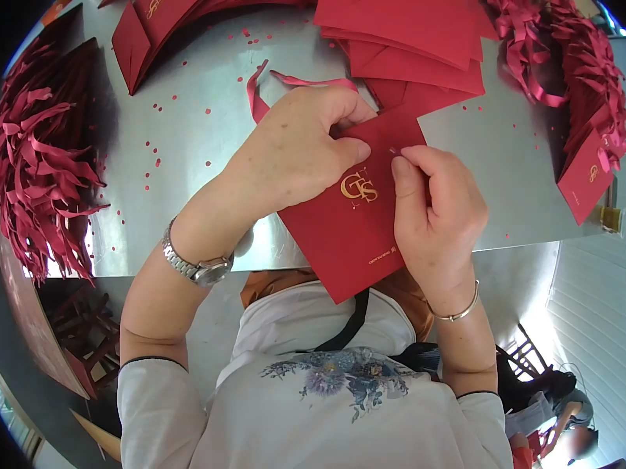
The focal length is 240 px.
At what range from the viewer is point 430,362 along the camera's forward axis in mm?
311

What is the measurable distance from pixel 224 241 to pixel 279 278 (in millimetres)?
222

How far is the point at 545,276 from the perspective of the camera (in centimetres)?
116.1

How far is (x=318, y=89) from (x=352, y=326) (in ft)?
0.902

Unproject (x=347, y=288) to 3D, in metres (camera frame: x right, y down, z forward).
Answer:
(0.033, 0.052, 0.224)

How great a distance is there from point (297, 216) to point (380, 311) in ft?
0.676

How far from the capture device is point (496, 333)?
1260mm

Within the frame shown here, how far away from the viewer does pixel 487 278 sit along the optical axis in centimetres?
110.6

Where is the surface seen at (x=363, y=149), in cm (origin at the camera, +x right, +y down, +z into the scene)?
(3.7, -6.4, 16.9)

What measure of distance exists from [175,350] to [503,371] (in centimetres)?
208.5

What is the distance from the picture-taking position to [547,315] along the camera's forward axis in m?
1.251

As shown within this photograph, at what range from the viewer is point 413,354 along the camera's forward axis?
1.013 ft

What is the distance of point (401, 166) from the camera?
0.515 ft

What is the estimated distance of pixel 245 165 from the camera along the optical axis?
123mm

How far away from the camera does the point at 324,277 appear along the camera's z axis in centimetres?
22.1

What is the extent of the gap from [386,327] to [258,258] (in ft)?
0.756

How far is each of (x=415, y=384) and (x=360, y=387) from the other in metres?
0.066

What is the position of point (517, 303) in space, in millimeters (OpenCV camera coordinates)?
(1470, 481, 1202)
